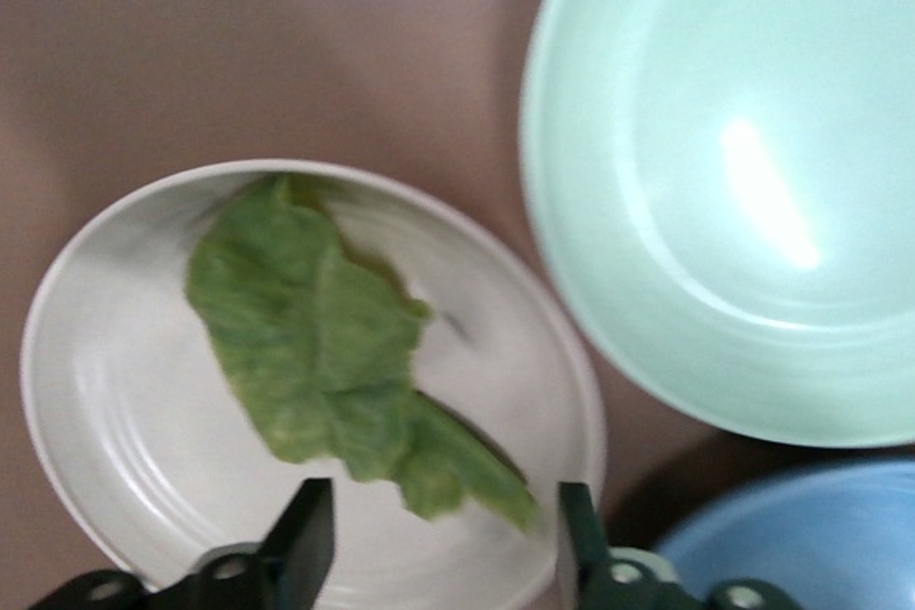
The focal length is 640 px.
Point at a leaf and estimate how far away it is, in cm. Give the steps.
Pixel: (312, 332)
Endpoints: (242, 194), (423, 516)
Span in the image = sqrt((423 - 242)**2 + (516 - 194)**2) = 369 px
Real span ~ 12.4 cm
Depth = focal length * real span / span in the image = 640 * 12.4 / 369 = 21.5 cm
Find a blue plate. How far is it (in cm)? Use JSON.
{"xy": [887, 548], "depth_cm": 24.2}
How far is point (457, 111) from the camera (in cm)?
19.6
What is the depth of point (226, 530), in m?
0.255
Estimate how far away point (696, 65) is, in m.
0.179
